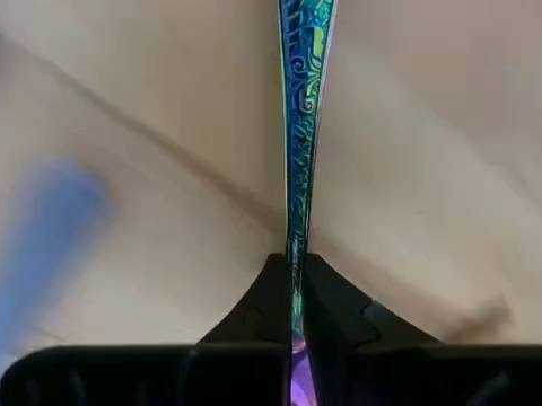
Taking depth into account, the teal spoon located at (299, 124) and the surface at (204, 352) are 6.9 centimeters apart.
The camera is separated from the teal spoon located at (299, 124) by 9.3 centimeters.
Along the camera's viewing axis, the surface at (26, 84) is 8.7 centimeters out.
